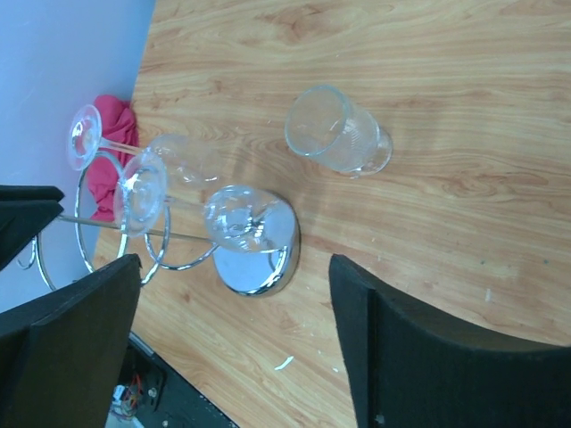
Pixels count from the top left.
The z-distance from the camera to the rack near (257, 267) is 48.9cm.
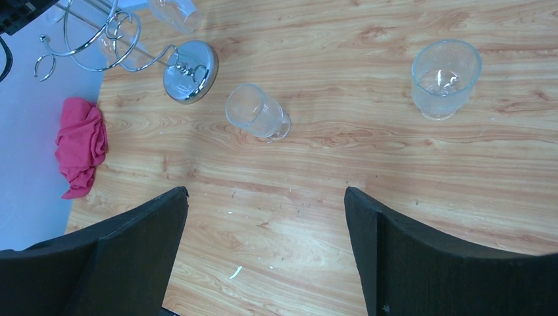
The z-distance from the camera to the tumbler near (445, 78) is 35.8cm.
